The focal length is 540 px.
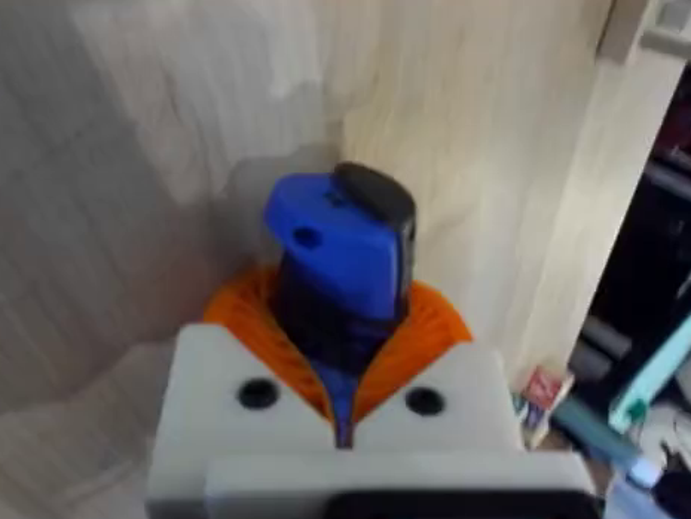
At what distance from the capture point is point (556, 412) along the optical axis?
613 millimetres

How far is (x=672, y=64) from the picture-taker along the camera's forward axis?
0.373 meters

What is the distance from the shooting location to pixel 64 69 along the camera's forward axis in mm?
114

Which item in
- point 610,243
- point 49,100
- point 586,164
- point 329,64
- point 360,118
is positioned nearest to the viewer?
point 49,100

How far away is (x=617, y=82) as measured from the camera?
0.327 metres

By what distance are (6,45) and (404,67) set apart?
0.124 meters

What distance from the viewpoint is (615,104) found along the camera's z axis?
345 mm

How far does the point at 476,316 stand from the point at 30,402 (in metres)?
0.290

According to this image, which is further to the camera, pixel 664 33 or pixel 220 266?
pixel 664 33

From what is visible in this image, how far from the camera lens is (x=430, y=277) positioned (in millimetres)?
293

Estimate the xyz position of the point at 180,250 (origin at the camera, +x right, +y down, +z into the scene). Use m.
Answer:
(-0.050, -0.003, 0.163)

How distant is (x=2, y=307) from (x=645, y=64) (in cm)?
36.8

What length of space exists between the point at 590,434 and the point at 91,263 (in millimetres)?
590

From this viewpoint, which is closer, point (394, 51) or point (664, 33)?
point (394, 51)

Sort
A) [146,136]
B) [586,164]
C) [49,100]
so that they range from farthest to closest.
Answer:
[586,164] > [146,136] > [49,100]

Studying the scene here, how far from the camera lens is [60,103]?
0.117 metres

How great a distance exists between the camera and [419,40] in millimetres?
187

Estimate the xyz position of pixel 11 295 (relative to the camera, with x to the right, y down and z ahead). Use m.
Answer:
(-0.083, 0.009, 0.133)

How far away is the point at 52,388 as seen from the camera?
0.158 m

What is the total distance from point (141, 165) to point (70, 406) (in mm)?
82

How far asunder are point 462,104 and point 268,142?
100mm

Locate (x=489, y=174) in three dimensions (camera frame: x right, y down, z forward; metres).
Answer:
(0.073, -0.043, 0.279)

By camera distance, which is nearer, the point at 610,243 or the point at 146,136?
the point at 146,136
